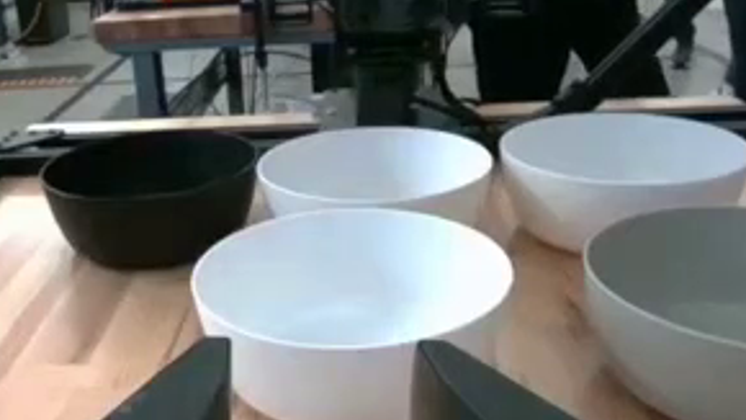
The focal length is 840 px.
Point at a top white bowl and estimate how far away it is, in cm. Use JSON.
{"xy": [590, 189], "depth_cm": 50.8}
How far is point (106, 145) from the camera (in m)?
0.694
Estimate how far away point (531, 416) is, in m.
0.082
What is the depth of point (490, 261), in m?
0.414
